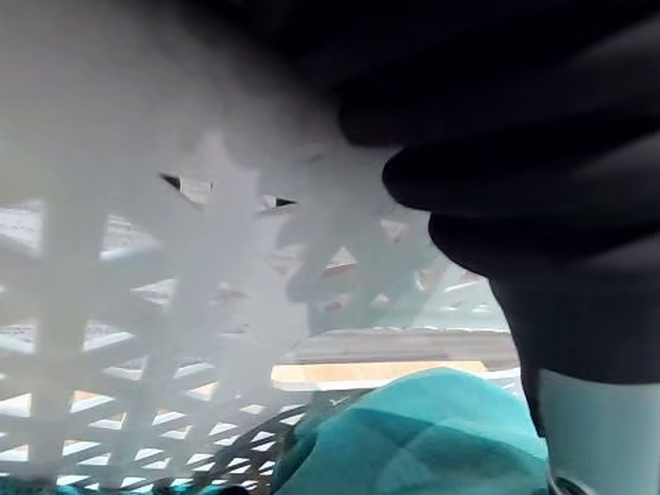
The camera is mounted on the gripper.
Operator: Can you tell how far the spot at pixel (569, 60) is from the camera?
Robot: 4.2 centimeters
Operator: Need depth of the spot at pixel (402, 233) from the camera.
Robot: 8.5 centimeters
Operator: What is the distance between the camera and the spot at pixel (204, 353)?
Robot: 8.8 centimeters
